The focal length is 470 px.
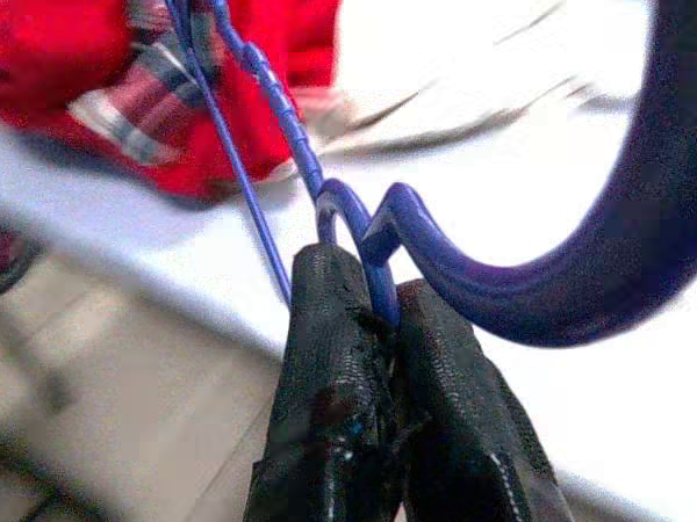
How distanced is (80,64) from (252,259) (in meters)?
0.12

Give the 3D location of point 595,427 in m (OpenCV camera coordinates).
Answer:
(0.093, 0.063, 0.177)

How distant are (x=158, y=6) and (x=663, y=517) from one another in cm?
28.2

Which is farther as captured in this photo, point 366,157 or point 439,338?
point 366,157

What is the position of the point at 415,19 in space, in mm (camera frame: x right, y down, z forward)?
(46, -166, 318)

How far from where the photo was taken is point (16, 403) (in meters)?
0.85

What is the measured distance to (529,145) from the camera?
0.31 m

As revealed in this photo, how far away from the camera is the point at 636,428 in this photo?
0.582ft

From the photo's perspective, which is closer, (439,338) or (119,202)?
(439,338)

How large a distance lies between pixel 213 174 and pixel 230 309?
0.08m

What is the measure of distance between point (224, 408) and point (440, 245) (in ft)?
2.81

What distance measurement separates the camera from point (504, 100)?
297 mm

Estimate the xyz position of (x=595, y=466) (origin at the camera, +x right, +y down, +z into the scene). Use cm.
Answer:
(8.7, 7.3, 16.7)

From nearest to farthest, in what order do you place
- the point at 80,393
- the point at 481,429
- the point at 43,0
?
the point at 481,429, the point at 43,0, the point at 80,393

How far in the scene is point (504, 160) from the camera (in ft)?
0.98

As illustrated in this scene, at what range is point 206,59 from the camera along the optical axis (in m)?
0.21

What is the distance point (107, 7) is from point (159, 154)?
0.220 feet

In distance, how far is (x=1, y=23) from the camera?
0.700 ft

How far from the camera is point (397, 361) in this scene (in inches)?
2.97

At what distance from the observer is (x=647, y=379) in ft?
0.63

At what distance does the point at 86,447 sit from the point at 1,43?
790 millimetres

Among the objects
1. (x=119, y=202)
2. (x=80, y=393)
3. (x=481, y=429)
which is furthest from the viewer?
(x=80, y=393)

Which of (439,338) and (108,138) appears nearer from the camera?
(439,338)
